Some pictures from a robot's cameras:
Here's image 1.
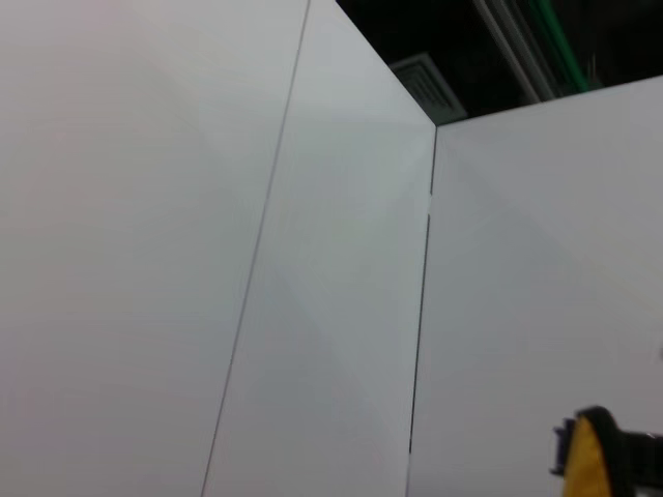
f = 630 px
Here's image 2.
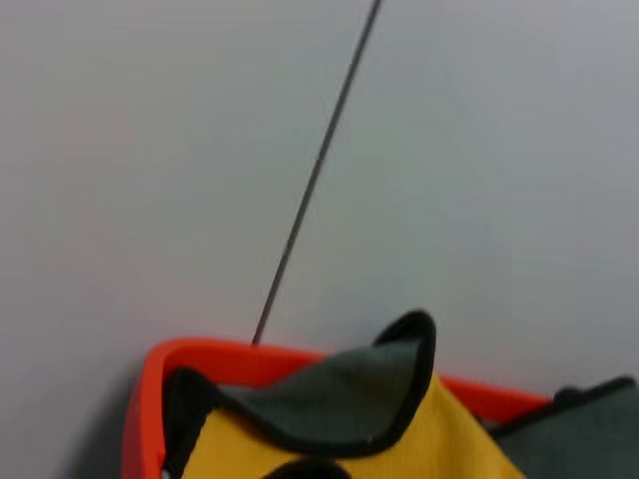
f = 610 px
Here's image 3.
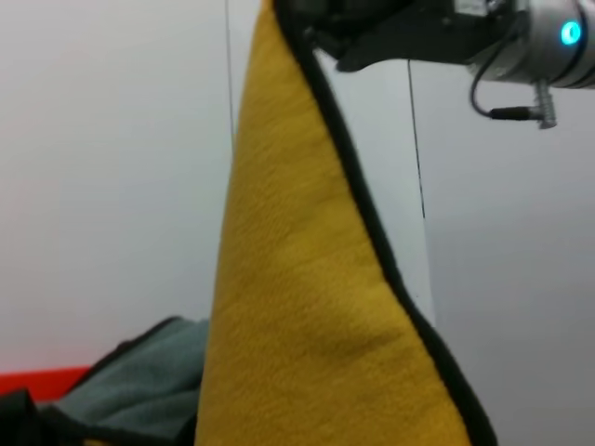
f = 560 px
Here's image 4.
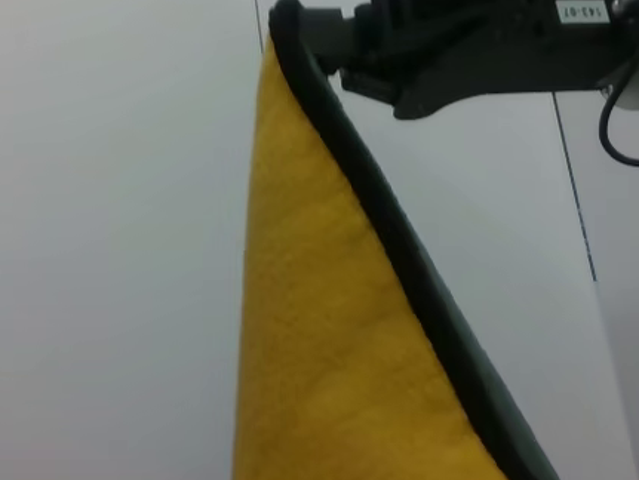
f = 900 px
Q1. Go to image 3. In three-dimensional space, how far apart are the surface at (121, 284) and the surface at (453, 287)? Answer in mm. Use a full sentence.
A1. The actual distance between the surface at (121, 284) and the surface at (453, 287) is close to 506 mm.

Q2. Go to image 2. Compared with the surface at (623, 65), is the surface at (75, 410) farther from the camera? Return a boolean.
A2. false

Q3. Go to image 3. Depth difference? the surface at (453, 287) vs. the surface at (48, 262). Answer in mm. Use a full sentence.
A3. Along the optical axis, the surface at (453, 287) lies beyond the surface at (48, 262) by 359 mm.

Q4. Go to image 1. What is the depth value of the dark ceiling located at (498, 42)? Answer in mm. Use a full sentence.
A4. Relative to the camera, the dark ceiling located at (498, 42) sits at a depth of 2714 mm.

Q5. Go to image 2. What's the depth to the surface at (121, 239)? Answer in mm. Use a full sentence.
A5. Along the camera's viewing axis, the surface at (121, 239) is 291 mm out.

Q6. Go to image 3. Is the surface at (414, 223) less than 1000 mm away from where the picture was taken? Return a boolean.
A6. true

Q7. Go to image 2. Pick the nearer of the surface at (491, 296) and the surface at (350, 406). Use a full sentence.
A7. Comparing how far the surface at (491, 296) and the surface at (350, 406) are from the camera, the nearer is the surface at (350, 406).

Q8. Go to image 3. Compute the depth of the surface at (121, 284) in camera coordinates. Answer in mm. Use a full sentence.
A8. The depth of the surface at (121, 284) is 515 mm.

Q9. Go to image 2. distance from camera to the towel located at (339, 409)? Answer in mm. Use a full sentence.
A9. The depth of the towel located at (339, 409) is 347 mm.

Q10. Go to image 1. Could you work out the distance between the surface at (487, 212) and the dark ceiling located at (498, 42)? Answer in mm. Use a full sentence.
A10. The vector from the surface at (487, 212) to the dark ceiling located at (498, 42) has a length of 1913 mm.

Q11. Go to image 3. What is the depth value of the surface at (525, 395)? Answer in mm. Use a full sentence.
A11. From where the picture was taken, the surface at (525, 395) is about 758 mm away.

